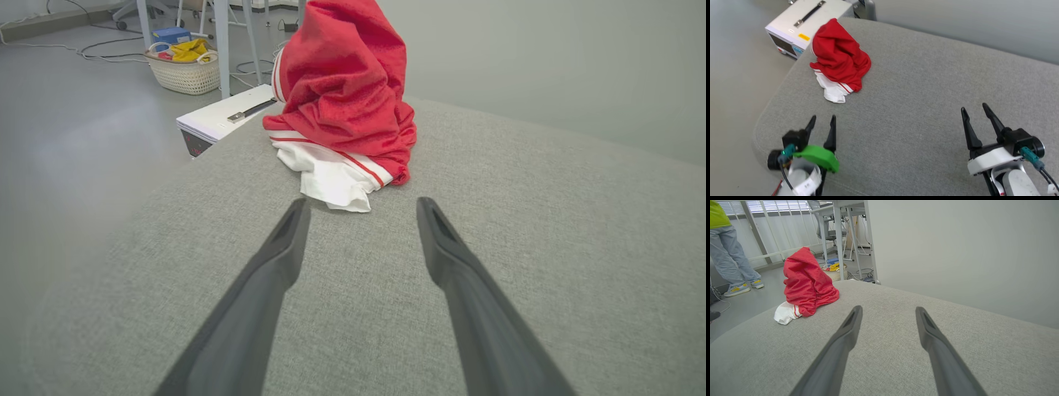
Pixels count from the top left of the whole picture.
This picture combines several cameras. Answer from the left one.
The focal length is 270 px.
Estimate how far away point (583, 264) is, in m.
0.202
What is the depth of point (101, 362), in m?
0.153
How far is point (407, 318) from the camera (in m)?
0.173
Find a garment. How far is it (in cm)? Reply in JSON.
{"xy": [345, 93], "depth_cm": 22.2}
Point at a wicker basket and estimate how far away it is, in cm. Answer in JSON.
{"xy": [184, 74], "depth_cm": 110.7}
